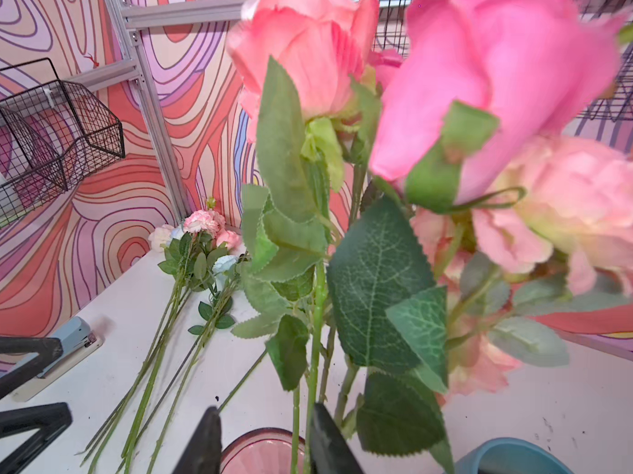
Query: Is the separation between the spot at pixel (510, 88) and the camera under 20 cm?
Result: Yes.
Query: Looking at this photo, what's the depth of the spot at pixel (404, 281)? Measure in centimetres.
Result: Approximately 10.5 cm.
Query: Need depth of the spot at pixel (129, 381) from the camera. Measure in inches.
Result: Somewhere near 18.6 in.
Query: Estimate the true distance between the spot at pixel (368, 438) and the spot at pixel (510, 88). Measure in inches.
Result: About 4.4 in, straight-line.
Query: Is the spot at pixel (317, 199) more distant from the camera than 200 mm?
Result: No.
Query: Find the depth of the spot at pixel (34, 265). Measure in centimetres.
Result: The spot at pixel (34, 265) sits about 53.3 cm away.
